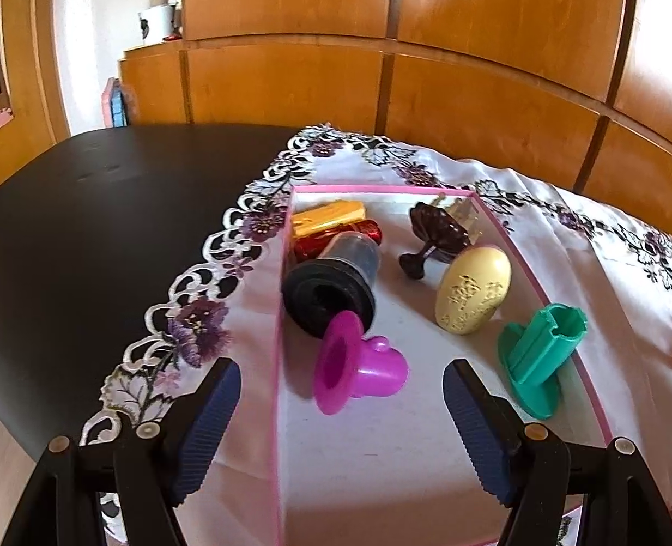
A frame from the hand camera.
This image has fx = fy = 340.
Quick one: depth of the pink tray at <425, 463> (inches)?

Estimated at 6.0 in.

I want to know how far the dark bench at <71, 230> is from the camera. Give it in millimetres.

The dark bench at <71, 230> sits about 299 mm away.

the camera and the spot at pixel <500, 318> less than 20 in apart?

yes

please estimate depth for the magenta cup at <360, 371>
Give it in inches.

Estimated at 6.1 in.

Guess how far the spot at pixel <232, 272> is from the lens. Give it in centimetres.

Estimated at 25.6 cm.

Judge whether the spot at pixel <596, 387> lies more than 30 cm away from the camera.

no

